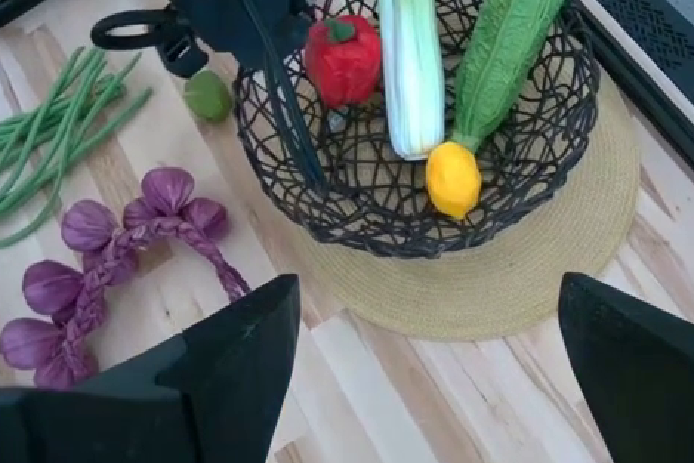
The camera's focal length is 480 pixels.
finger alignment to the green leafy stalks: 100mm to the right and 56mm up
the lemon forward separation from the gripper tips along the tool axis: 319mm
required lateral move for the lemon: Right
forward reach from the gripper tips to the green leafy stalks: 338mm
